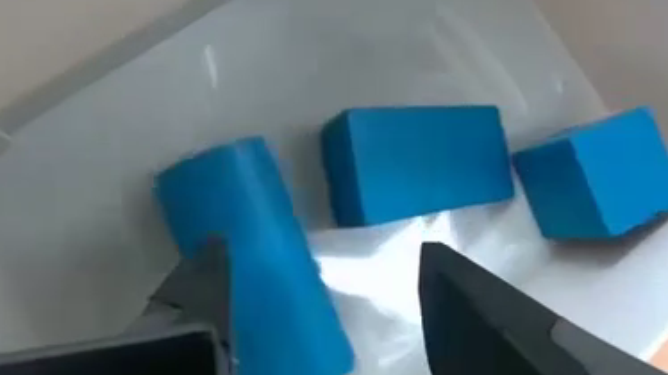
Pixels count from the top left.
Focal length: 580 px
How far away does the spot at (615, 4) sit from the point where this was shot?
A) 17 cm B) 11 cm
A)
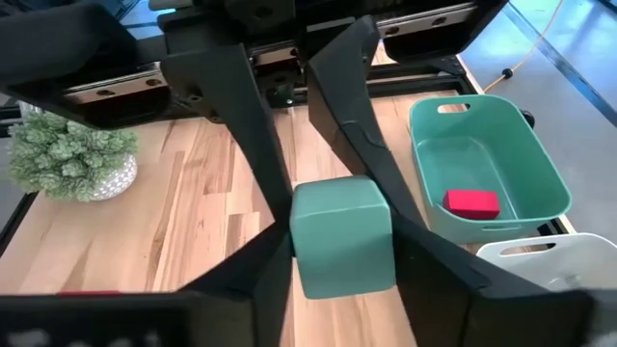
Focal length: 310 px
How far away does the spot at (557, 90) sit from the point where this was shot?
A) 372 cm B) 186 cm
B)
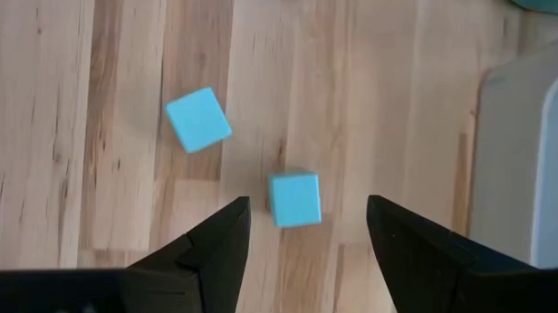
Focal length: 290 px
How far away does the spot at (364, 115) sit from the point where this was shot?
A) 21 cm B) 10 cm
A)
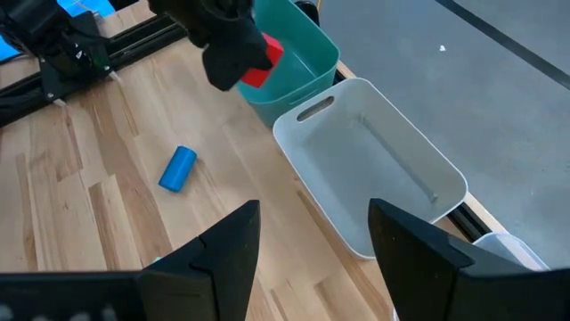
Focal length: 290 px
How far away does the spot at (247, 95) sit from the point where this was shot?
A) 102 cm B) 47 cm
B)
